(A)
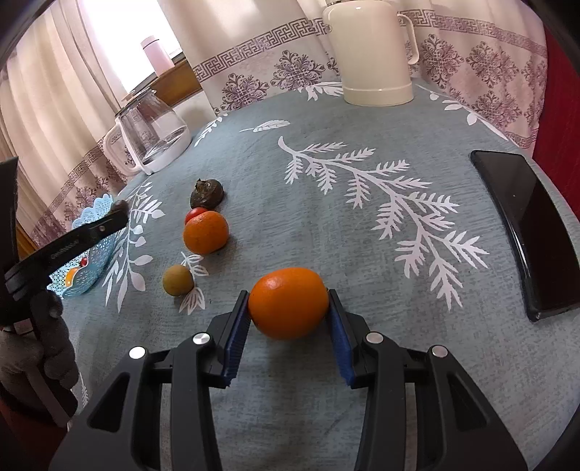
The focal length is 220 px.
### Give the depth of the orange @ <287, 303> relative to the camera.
97 millimetres.

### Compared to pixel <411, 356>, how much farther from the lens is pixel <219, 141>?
306 millimetres.

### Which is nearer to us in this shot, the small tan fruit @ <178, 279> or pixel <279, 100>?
The small tan fruit @ <178, 279>.

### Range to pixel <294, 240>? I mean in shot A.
167 millimetres.

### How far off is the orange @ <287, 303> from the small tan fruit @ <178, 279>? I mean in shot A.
108 millimetres.

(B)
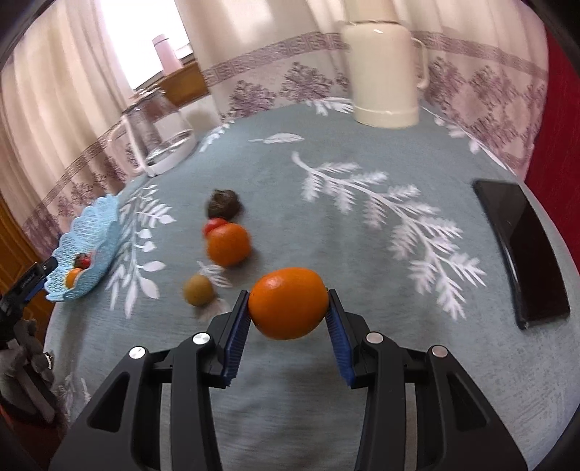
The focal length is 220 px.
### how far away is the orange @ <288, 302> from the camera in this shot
97 millimetres.

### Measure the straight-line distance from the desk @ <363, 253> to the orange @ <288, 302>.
93 millimetres.

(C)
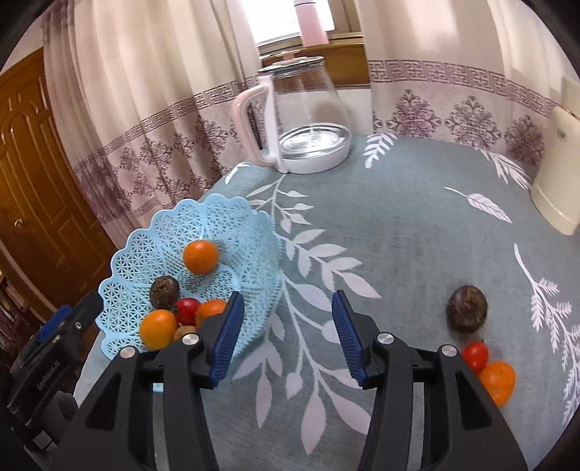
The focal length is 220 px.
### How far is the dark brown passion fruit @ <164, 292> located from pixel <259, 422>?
160 millimetres.

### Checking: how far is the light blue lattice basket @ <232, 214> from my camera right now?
247 millimetres.

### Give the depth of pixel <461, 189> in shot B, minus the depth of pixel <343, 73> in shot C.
-228 millimetres.

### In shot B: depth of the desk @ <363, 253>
168 millimetres.

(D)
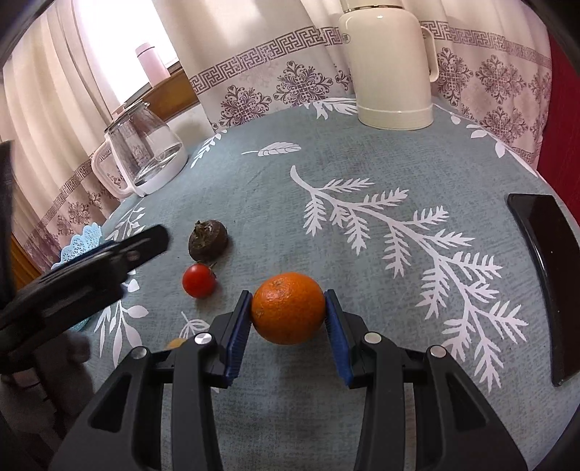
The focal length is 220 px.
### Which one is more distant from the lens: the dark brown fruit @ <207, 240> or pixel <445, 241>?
The dark brown fruit @ <207, 240>.

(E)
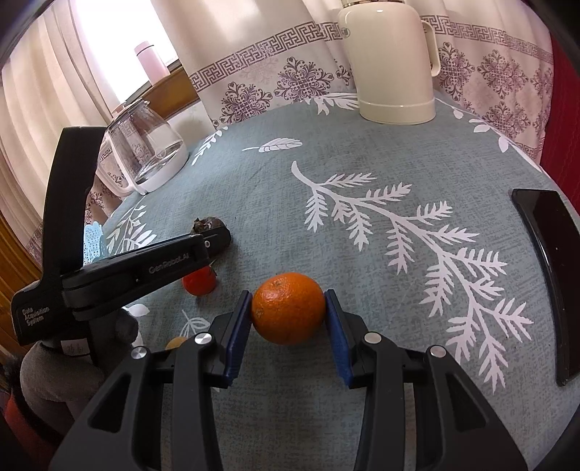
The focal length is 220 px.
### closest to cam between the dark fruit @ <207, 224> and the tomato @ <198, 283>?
The tomato.

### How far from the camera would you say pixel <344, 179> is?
202 millimetres.

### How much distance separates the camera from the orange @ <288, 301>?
101 millimetres.

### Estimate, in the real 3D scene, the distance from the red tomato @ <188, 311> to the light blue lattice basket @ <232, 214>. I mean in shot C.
117 millimetres.

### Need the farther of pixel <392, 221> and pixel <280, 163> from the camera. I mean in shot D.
Pixel <280, 163>.

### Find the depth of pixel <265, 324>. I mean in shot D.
101 millimetres.

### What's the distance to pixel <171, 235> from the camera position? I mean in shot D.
253 millimetres.

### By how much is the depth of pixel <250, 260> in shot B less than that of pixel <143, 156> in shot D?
202 millimetres.

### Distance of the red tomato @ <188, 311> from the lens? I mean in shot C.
186 millimetres.

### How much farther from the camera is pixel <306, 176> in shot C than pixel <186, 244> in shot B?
122 millimetres.

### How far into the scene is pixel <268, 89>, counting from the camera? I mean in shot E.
456 millimetres.

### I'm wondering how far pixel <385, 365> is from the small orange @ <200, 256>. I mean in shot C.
210 millimetres.

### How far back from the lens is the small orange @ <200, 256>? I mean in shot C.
229 millimetres.

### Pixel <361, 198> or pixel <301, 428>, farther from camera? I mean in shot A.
Pixel <361, 198>.

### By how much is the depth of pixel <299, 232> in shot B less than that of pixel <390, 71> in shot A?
36 millimetres.

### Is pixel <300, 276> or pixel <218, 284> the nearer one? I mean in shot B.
Pixel <300, 276>.

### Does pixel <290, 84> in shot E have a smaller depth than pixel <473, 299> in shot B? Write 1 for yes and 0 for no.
0

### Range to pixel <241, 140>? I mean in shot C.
310 millimetres.

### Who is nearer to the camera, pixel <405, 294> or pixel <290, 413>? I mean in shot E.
Pixel <290, 413>.

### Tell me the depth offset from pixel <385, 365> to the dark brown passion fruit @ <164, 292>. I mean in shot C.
143 millimetres.

